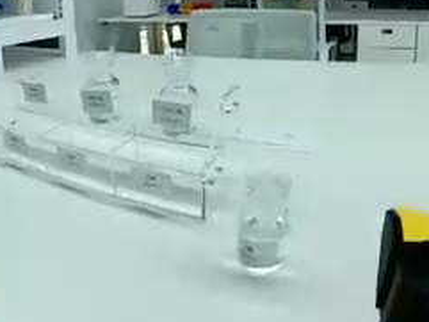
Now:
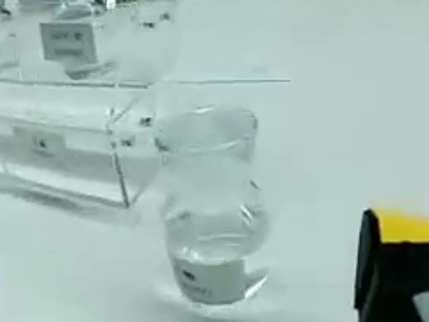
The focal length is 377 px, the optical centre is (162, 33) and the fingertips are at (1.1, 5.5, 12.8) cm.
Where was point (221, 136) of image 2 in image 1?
[274, 186]
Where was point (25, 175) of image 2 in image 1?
[132, 196]
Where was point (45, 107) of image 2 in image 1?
[151, 154]
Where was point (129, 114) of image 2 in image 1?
[212, 165]
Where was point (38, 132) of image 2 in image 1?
[150, 171]
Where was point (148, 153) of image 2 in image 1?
[219, 189]
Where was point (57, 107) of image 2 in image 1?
[160, 155]
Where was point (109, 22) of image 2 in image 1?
[201, 105]
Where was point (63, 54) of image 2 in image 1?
[165, 121]
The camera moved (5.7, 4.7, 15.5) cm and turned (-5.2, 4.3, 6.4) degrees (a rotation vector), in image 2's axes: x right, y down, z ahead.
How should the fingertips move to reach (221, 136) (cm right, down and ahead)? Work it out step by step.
Match in image 1: (274, 186)
Lens distortion: too large to triangulate
Estimated depth: about 12.4 cm
Right of the camera = (x - centre x) * depth / focal length = (221 - 162) * 12.4 / 377 = 1.9 cm
Down from the camera = (y - centre y) * depth / focal length = (136 - 33) * 12.4 / 377 = 3.4 cm
Offset = (right, down, depth) - fingertips = (1.9, 3.4, 12.4) - (1.1, 5.5, 12.8) = (0.8, -2.1, -0.4) cm
Is that point where the fingertips would close? no
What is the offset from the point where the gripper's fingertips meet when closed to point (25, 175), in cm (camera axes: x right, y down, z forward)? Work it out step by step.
Match in image 1: (132, 196)
Lens distortion: too large to triangulate
Estimated depth: about 25.9 cm
Right of the camera: about -10.5 cm
Down from the camera: about 10.8 cm
Offset = (right, down, depth) - fingertips = (-10.5, 10.8, 25.9) - (1.1, 5.5, 12.8) = (-11.6, 5.3, 13.1) cm
Is that point where the fingertips would close? no
